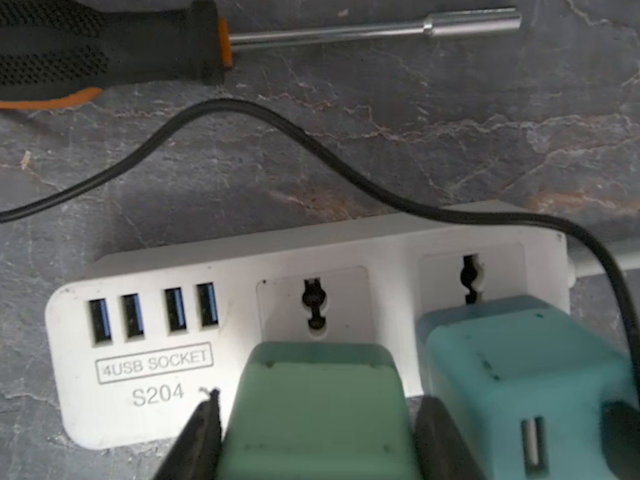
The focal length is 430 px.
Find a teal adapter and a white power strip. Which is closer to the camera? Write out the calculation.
Teal adapter: pixel (524, 375), depth ≈ 9.4 cm
White power strip: pixel (157, 327), depth ≈ 12.8 cm
Compare the depths: 9.4 < 12.8
Closer: teal adapter
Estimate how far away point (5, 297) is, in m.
0.152
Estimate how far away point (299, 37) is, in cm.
14.4
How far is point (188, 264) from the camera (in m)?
0.129
